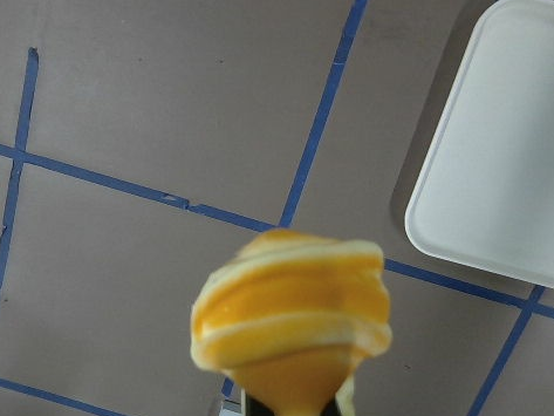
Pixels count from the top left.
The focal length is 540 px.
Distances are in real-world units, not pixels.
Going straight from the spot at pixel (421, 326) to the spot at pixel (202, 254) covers 0.214m.
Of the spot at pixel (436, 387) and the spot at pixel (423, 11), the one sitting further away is the spot at pixel (436, 387).
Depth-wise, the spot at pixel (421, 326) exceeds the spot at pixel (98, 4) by 0.084m.
